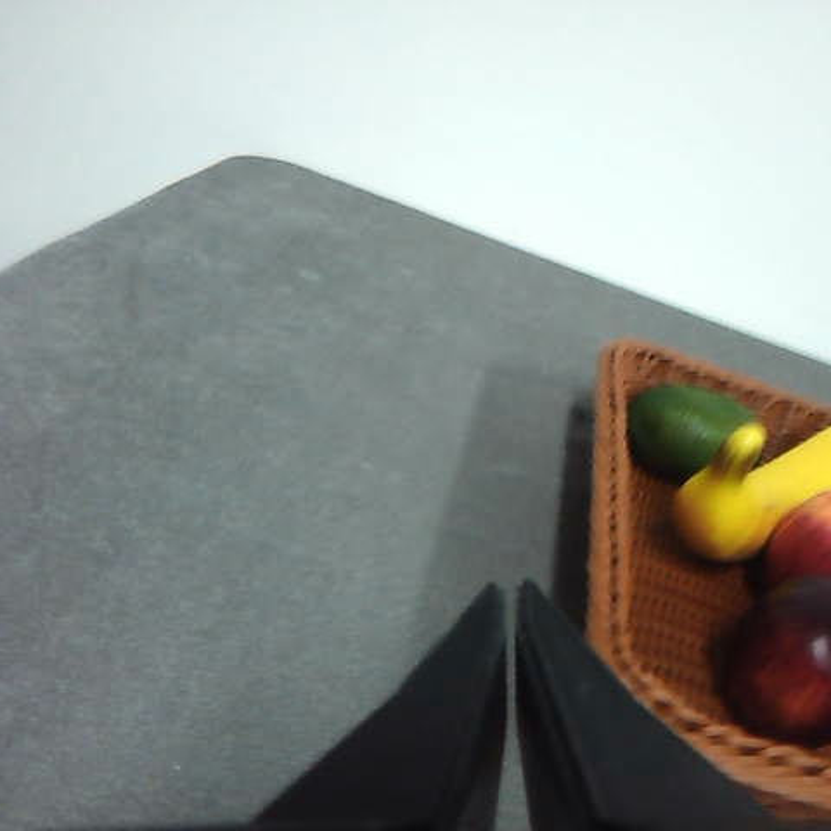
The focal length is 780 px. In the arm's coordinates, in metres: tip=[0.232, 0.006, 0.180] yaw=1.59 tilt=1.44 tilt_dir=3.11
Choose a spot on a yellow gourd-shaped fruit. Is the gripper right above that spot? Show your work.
Yellow gourd-shaped fruit: at (774, 490)
Where the gripper would land: below the image
Gap right in the image ≈ 0.175 m
Gap up in the image ≈ 0.248 m
Image right, in the arm's axes = (cos(yaw), sin(yaw)) = (cos(1.59), sin(1.59)) = (-0.019, 1.000)
Image up, in the arm's axes = (-sin(yaw), cos(yaw)) = (-1.000, -0.019)
Move = gap right × image right + gap up × image up = 0.175 × (-0.019, 1.000) + 0.248 × (-1.000, -0.019) = (-0.251, 0.170) m
New position = tip + move = (0.232, 0.006) + (-0.251, 0.170) = (-0.019, 0.176) m
Distance to move = √((-0.251)² + 0.170²) = 0.303 m
Lined up (within 0.02 m)? 0.303 ≥ 0.02, so no
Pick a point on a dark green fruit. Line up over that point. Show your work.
Dark green fruit: at (689, 428)
Where the gripper would land: below the image
Gap right in the image ≈ 0.137 m
Gap up in the image ≈ 0.292 m
Image right, in the arm's axes = (cos(yaw), sin(yaw)) = (cos(1.59), sin(1.59)) = (-0.019, 1.000)
Image up, in the arm's axes = (-sin(yaw), cos(yaw)) = (-1.000, -0.019)
Move = gap right × image right + gap up × image up = 0.137 × (-0.019, 1.000) + 0.292 × (-1.000, -0.019) = (-0.295, 0.131) m
New position = tip + move = (0.232, 0.006) + (-0.295, 0.131) = (-0.063, 0.137) m
Distance to move = √((-0.295)² + 0.131²) = 0.323 m
Lined up before the move (within 0.02 m)? 0.323 ≥ 0.02, so no
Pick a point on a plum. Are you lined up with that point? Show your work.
Plum: at (805, 658)
Where the gripper would land: below the image
Gap right in the image ≈ 0.146 m
Gap up in the image ≈ 0.122 m
Image right, in the arm's axes = (cos(yaw), sin(yaw)) = (cos(1.59), sin(1.59)) = (-0.019, 1.000)
Image up, in the arm's axes = (-sin(yaw), cos(yaw)) = (-1.000, -0.019)
Move = gap right × image right + gap up × image up = 0.146 × (-0.019, 1.000) + 0.122 × (-1.000, -0.019) = (-0.125, 0.144) m
New position = tip + move = (0.232, 0.006) + (-0.125, 0.144) = (0.107, 0.150) m
Distance to move = √((-0.125)² + 0.144²) = 0.191 m
Lined up (within 0.02 m)? 0.191 ≥ 0.02, so no
